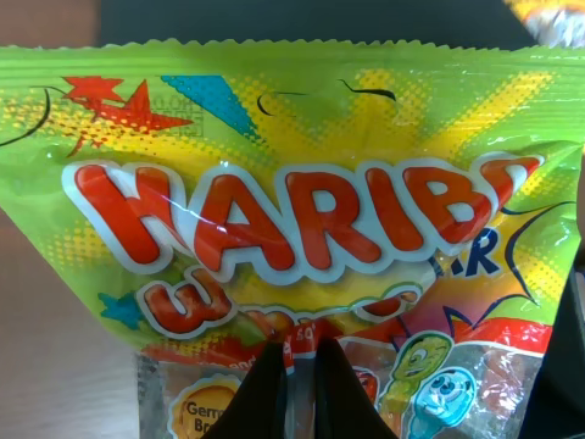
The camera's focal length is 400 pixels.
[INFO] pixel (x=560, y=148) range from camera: 0.097 m
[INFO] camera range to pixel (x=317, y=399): 0.077 m
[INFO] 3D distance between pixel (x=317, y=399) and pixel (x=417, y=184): 0.051 m
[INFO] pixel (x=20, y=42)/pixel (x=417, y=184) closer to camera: Pixel (x=417, y=184)
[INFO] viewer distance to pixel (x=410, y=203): 0.091 m
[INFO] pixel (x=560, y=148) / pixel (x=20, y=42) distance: 0.278 m
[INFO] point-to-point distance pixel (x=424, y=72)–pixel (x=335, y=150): 0.026 m
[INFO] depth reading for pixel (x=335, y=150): 0.091 m
